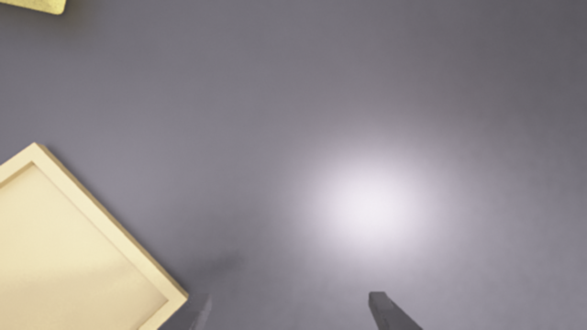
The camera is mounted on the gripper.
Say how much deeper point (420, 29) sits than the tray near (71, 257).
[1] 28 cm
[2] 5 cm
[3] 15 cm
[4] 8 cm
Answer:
4
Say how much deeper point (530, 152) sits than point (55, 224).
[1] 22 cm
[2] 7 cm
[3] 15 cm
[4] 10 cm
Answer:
4
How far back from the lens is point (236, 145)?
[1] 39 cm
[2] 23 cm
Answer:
2
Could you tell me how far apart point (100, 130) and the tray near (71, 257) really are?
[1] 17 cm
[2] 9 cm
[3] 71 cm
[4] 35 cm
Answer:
2
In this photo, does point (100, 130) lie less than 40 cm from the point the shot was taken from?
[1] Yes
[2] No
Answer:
1
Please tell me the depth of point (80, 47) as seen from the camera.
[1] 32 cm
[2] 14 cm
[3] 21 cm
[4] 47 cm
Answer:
3
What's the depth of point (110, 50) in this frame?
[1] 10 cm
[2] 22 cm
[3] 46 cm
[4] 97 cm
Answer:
2
